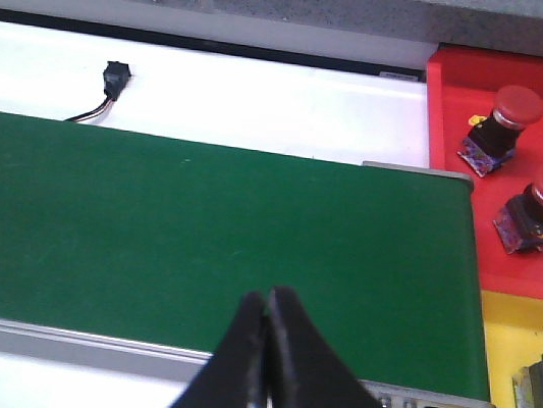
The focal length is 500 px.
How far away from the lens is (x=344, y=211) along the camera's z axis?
334 mm

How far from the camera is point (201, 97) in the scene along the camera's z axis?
481mm

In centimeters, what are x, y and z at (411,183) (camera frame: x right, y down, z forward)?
(9.6, -1.5, 34.9)

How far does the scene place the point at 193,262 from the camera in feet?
1.01

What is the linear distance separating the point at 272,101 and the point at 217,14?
9.7 cm

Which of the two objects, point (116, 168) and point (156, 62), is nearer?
point (116, 168)

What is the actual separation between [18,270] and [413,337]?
0.23 m

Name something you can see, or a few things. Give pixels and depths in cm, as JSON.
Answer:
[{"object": "conveyor belt", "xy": [197, 236], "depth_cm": 31.9}]

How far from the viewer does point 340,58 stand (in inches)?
20.11

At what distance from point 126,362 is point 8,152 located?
0.17 metres

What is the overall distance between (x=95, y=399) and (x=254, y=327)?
0.918 feet

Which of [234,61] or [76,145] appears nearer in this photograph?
[76,145]

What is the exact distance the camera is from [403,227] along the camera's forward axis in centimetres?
33.0

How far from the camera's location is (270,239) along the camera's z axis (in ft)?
1.05

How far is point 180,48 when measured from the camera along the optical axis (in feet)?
1.69

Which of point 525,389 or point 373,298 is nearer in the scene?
point 373,298

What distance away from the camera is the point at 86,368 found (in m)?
0.34

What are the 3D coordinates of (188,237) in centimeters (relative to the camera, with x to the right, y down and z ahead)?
(-5.2, 2.1, 31.8)
